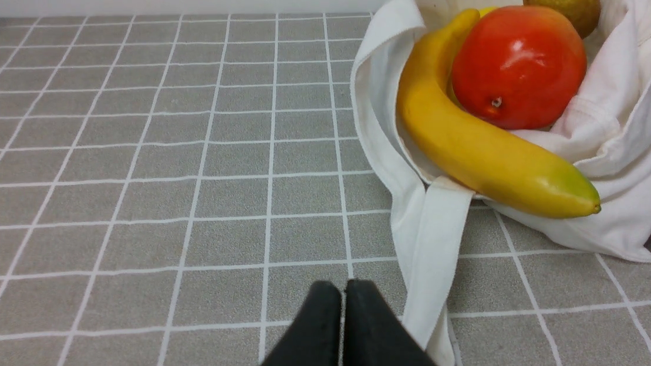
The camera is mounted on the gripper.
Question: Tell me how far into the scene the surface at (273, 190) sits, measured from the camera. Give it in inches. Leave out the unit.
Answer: 13.4

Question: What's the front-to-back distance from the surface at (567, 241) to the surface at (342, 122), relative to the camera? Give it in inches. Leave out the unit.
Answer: 4.1

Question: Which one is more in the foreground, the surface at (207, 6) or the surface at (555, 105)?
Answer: surface at (555, 105)

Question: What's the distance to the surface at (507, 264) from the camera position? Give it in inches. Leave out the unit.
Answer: 11.6

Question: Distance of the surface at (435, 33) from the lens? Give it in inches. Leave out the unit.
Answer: 14.0

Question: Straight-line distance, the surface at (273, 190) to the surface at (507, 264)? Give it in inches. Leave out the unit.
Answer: 5.8

